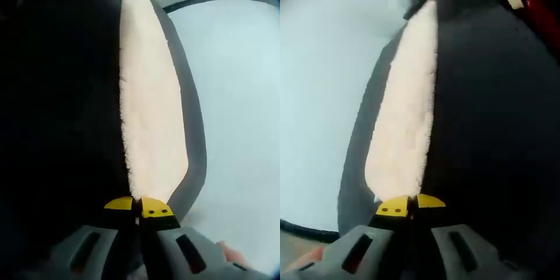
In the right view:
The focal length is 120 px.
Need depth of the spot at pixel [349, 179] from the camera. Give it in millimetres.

363 millimetres

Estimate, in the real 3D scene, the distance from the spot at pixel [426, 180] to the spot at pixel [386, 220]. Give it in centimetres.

6.7 centimetres

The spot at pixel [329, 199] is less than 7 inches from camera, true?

no

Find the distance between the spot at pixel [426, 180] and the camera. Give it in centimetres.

12.9 centimetres

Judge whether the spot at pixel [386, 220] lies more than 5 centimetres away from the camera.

yes

